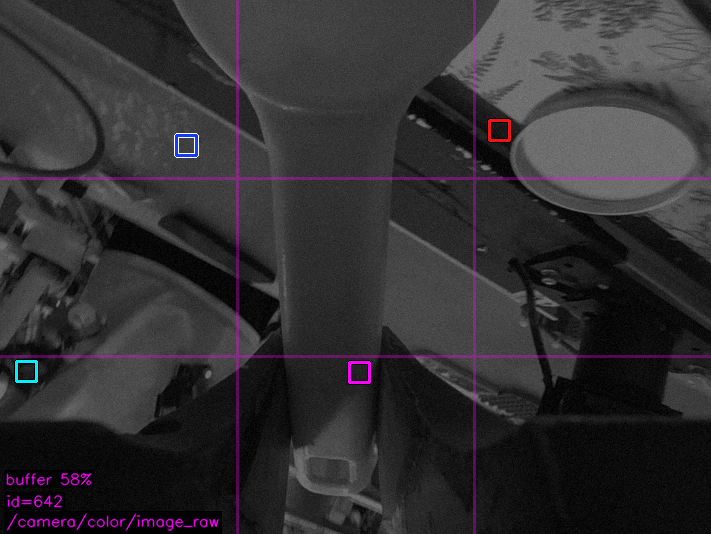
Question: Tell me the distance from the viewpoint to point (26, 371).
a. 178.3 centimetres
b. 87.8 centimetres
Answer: b

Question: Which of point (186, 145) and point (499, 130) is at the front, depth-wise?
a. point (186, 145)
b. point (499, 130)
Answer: b

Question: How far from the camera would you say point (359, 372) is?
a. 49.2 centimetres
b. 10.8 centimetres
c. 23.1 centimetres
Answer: b

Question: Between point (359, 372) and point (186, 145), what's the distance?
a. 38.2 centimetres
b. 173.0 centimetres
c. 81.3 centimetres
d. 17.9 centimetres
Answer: a

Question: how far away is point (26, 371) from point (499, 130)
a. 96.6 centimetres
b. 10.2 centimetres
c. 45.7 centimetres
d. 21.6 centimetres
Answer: a

